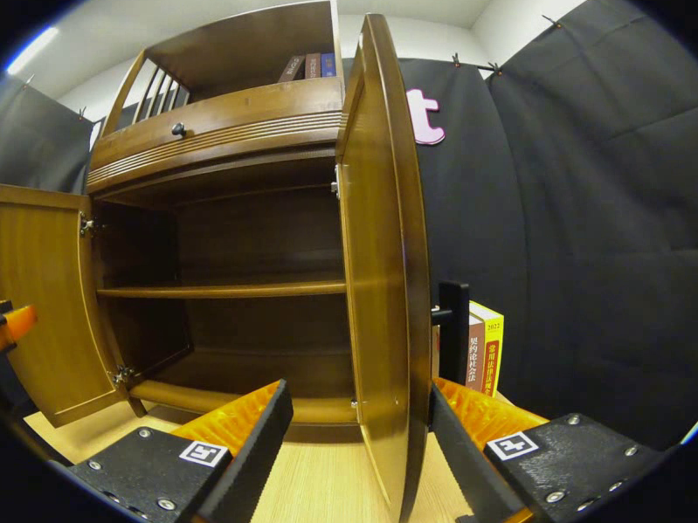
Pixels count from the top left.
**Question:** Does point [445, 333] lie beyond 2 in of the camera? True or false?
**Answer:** true

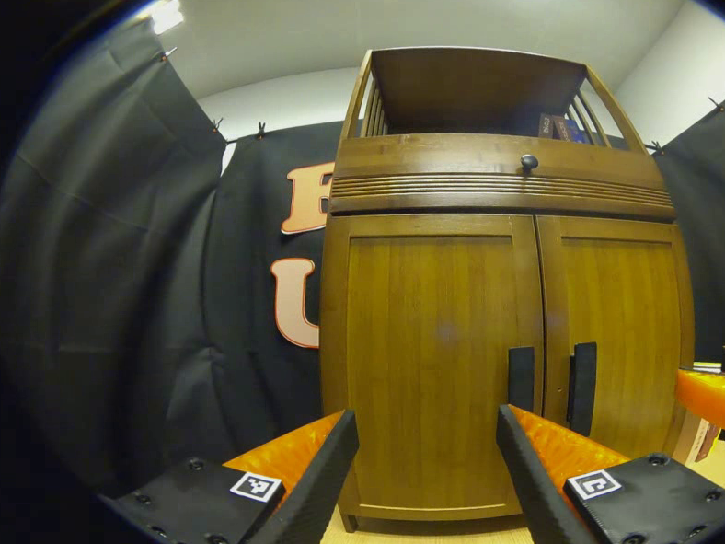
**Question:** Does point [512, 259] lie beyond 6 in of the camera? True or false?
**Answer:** true

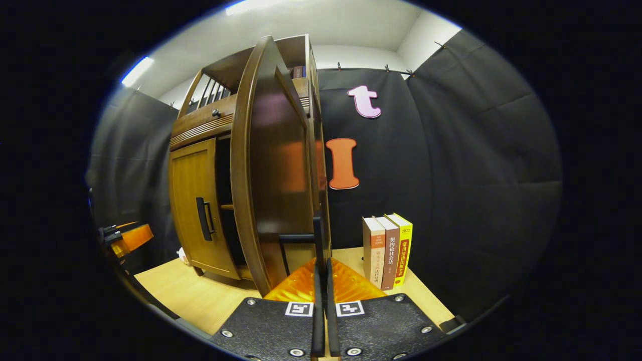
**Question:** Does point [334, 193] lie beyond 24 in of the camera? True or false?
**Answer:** true

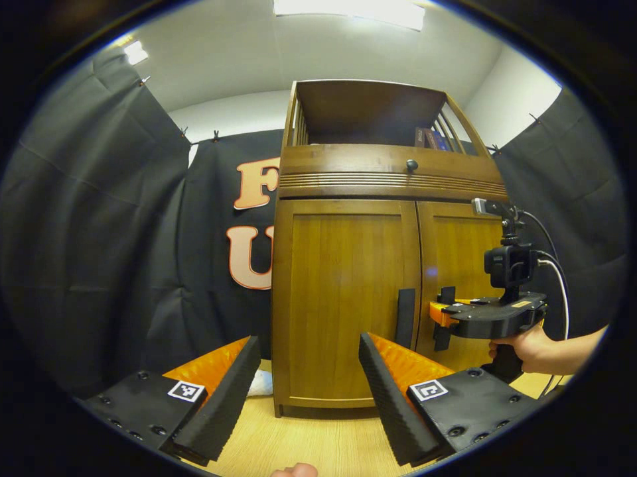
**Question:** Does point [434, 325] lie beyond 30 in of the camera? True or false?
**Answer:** false

